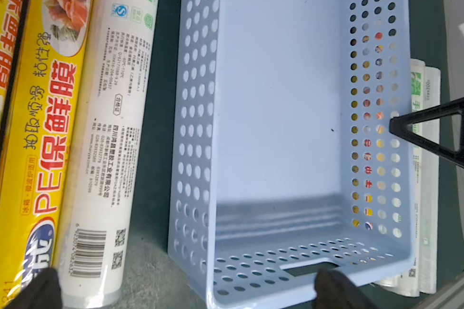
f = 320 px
If the camera pans right, will the white roll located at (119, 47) drift toward the middle of the frame? No
Which way should the white roll slide to reach the farther side edge of the photo, left or right? Right
